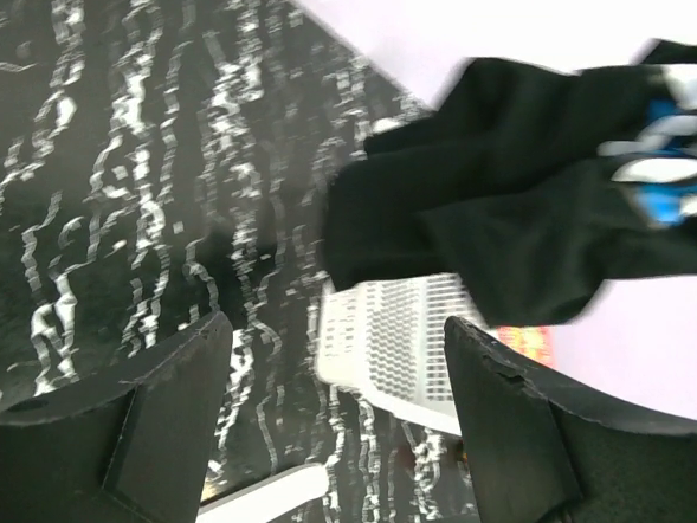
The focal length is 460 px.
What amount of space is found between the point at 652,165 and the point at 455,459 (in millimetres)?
522

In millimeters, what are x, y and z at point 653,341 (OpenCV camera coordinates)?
(515, 135, 770)

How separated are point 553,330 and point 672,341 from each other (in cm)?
19.3

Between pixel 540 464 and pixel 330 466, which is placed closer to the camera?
pixel 540 464

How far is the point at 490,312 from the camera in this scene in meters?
0.293

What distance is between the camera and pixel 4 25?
376 millimetres

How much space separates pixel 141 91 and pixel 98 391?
17.49 inches

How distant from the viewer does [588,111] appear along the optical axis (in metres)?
0.288

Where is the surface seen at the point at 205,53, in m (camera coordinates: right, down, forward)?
(-0.164, -0.238, 0.527)

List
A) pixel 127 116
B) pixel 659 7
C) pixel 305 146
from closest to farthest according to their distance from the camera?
pixel 127 116 < pixel 305 146 < pixel 659 7

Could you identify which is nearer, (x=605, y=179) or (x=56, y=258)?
(x=605, y=179)

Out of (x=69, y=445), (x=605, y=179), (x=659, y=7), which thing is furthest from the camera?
(x=659, y=7)

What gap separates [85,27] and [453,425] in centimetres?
54.0

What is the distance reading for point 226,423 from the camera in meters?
0.422

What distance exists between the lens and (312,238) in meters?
0.573

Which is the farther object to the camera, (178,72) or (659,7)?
(659,7)

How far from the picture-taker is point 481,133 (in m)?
0.314

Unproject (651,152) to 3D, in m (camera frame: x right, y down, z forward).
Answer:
(0.182, -0.066, 0.276)

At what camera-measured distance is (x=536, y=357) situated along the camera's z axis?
786mm

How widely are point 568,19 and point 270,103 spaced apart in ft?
1.626

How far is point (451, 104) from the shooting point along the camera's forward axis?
329mm

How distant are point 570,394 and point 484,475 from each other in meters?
0.036

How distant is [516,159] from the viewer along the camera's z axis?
0.299 metres
